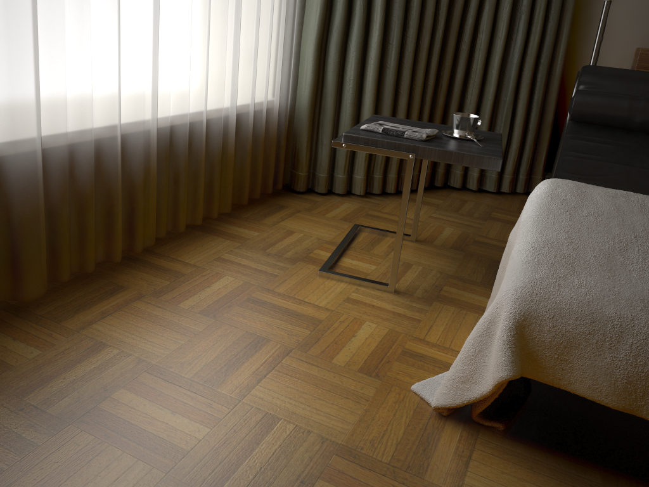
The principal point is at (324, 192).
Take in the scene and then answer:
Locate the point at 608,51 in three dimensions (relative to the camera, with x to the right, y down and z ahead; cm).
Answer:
(164, -82, 323)

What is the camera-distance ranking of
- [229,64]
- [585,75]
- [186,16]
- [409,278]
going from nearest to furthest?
[186,16] < [409,278] < [229,64] < [585,75]

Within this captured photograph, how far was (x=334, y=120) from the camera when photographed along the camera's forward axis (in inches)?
111

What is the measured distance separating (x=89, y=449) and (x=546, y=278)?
102 cm

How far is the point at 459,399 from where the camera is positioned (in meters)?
1.29

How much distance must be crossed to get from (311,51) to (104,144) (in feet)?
4.05

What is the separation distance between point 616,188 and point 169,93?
1.67m

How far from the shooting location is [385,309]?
1810 millimetres

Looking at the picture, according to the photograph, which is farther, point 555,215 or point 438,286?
point 438,286

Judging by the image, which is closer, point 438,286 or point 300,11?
point 438,286

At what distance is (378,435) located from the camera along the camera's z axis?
4.11ft

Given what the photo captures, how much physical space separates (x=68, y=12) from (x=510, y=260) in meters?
1.33

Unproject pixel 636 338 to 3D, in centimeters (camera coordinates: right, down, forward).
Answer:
(62, 29, 111)

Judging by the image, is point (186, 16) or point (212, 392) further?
point (186, 16)

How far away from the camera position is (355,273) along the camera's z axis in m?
2.05

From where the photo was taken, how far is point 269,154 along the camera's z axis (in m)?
2.66

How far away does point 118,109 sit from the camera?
1706mm

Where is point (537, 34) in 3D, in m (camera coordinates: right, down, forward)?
(1.15, -0.86, 3.03)

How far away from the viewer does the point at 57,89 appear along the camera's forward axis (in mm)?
1527

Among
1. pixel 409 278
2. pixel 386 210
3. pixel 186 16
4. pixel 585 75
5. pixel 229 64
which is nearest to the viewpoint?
pixel 186 16

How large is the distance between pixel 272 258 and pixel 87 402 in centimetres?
94

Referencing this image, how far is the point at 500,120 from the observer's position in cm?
316

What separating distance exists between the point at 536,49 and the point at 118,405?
272 centimetres
